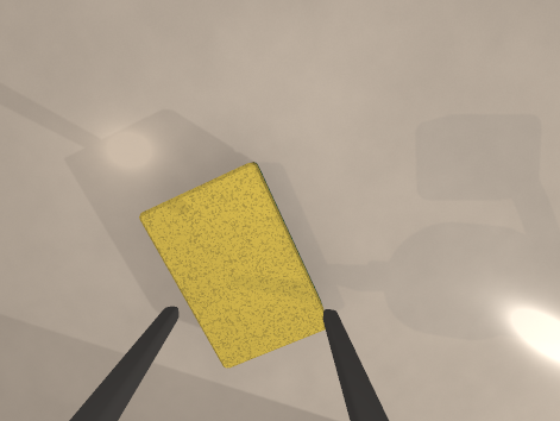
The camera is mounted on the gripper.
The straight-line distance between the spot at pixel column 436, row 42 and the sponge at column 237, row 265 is 16.6 centimetres.
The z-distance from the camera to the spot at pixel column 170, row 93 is 14.7 centimetres.
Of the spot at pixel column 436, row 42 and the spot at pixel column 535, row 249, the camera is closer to the spot at pixel column 436, row 42.
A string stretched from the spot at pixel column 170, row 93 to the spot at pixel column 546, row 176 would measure 23.1 centimetres.
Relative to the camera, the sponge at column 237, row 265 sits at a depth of 14.2 centimetres.
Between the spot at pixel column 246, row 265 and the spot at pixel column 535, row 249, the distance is 18.5 centimetres.
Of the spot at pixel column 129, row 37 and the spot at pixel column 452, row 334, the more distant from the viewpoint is the spot at pixel column 452, row 334.
